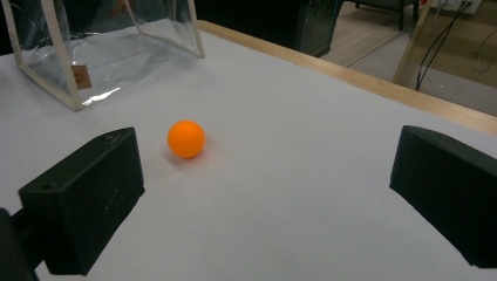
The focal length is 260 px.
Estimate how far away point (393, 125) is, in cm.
33.6
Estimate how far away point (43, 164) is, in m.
0.27
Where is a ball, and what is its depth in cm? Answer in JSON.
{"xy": [186, 138], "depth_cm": 26.1}
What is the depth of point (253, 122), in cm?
33.6
